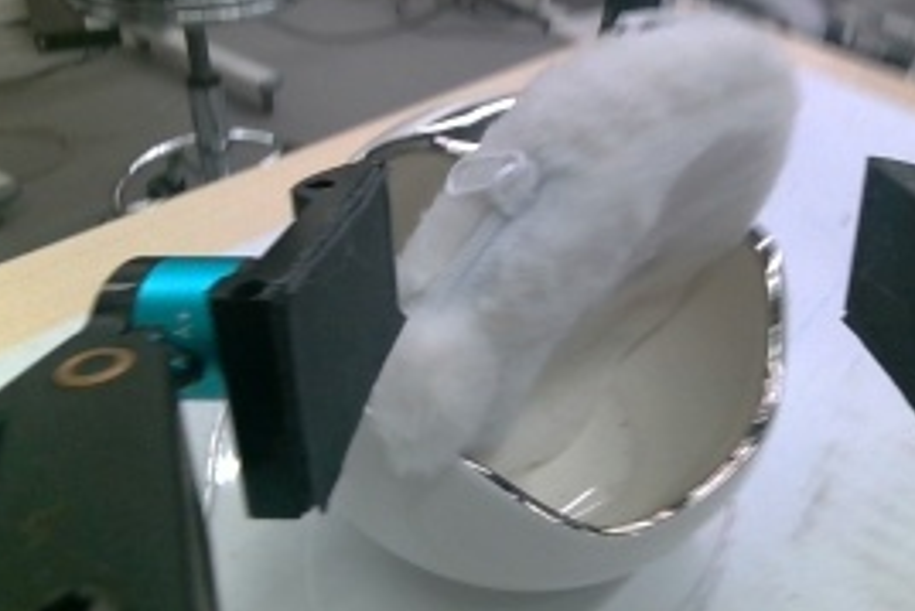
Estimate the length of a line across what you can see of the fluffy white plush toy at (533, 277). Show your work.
Physical size ≈ 11.1 cm
Edges: (387, 448), (747, 28)
Size in pixels = √((747 − 387)² + (448 − 28)²) = 553 px
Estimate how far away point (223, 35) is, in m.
1.958
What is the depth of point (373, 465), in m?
0.154
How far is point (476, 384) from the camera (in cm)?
12.9
